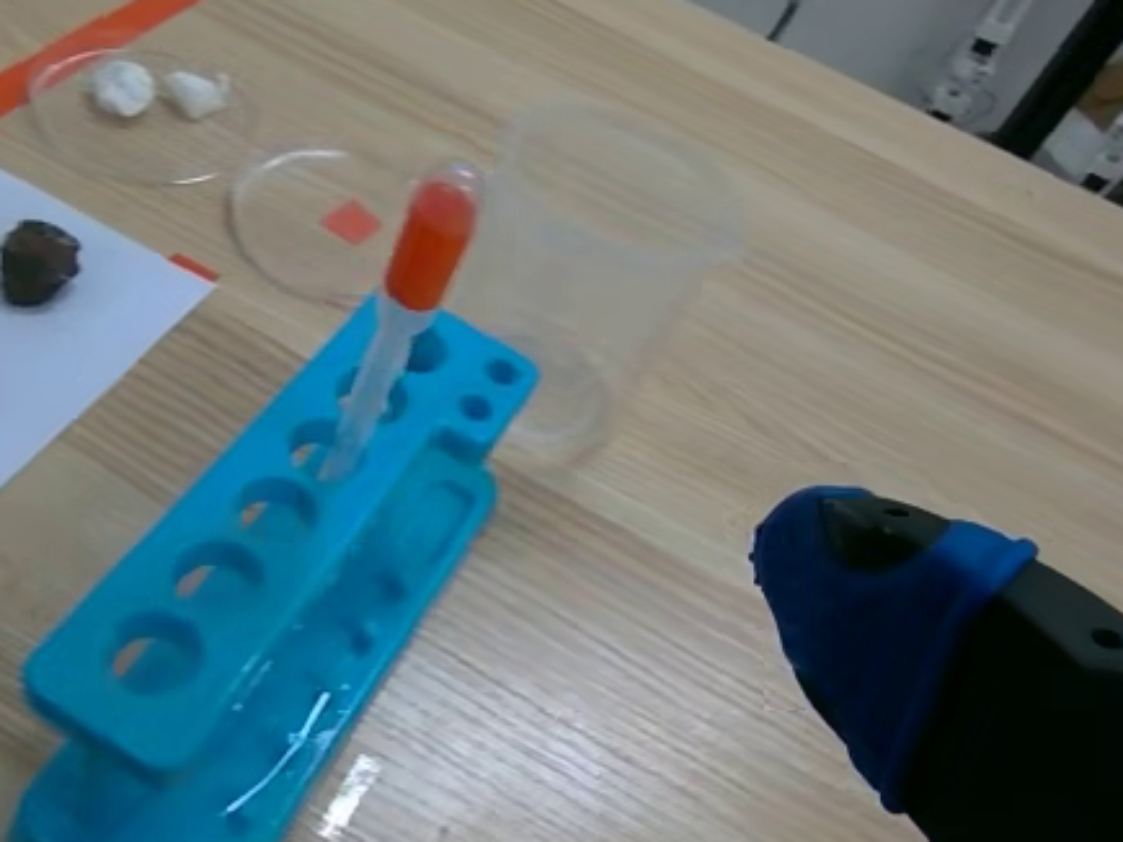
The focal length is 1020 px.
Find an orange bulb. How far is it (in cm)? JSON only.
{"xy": [442, 218], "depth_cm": 17.1}
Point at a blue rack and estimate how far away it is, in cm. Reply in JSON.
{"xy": [212, 672], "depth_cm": 19.9}
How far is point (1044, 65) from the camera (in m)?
1.646
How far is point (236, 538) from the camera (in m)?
0.220
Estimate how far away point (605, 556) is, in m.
0.336
